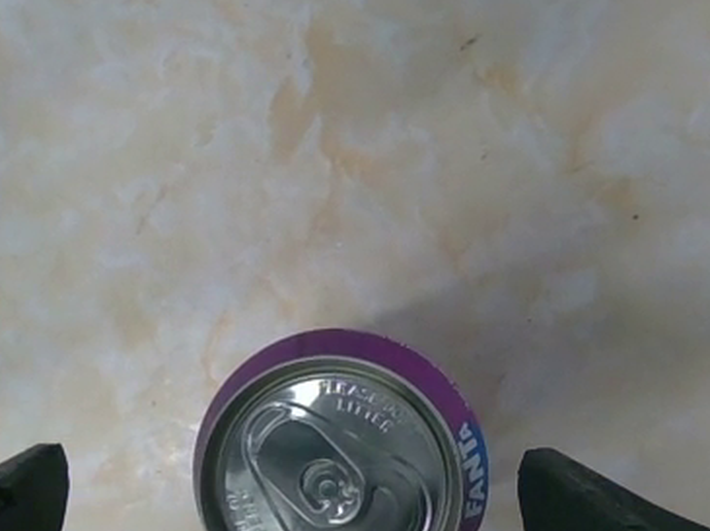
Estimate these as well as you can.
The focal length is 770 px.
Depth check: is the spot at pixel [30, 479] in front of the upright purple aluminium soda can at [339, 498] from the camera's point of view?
yes

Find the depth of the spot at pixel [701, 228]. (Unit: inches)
10.0in or so.

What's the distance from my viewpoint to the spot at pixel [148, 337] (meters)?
0.273m, roughly.

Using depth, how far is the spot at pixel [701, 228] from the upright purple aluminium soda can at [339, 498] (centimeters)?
Straight line: 16.8cm.

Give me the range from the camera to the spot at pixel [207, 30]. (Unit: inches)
It's roughly 11.0in from the lens.

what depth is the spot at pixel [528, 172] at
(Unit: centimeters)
Maybe 26.3cm.

